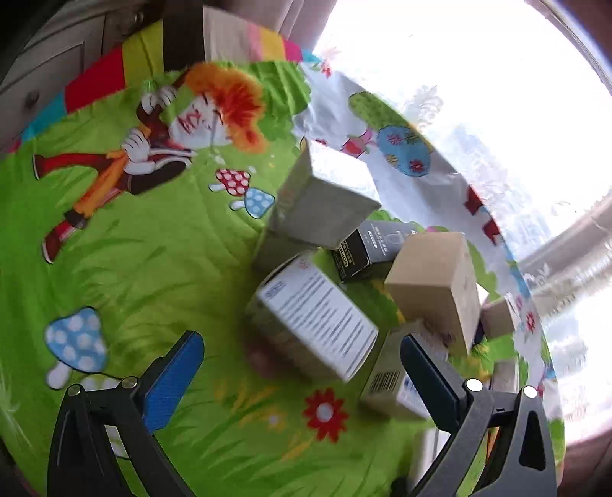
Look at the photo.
Input: Is point x=495, y=327 at less than 78 mm from the camera? Yes or no?
Output: no
Input: If I drew a straight line from point x=326, y=228 to point x=495, y=327, how long would it be? (Unit: millimeters)
Output: A straight line from point x=326, y=228 to point x=495, y=327 would be 233 mm long.
Input: Relative to the camera, is point x=331, y=424 farther off than point x=311, y=97? Yes or no?
Output: no
Input: Where along the depth axis is point x=227, y=450, counting from the camera? (Unit: millimeters)
Output: Point x=227, y=450 appears at a camera distance of 102 mm.
Input: Tell me the distance from the viewpoint to point x=382, y=81. (Unit: millimeters)
Output: The camera's distance to point x=382, y=81 comes out to 313 mm.
Input: Along the viewing direction, how far away is point x=326, y=228? (Unit: millimeters)
Output: Point x=326, y=228 lies at roughly 126 mm from the camera.
Input: How far into the scene is point x=145, y=363, counting from the camera? (Unit: millimeters)
Output: In this image, the depth of point x=145, y=363 is roughly 108 mm.
